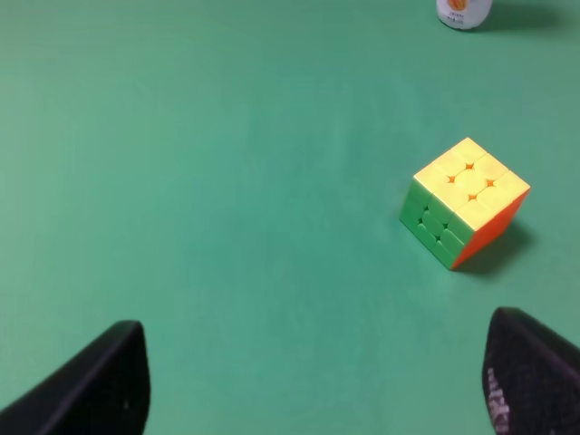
pixel (76, 28) depth beyond pixel (352, 179): 3.3 inches.
pixel (78, 310) depth: 13.4 inches.
pixel (463, 43) depth estimate: 18.5 inches.
range to pixel (236, 193): 15.5 inches.
range to pixel (101, 345): 3.7 inches.
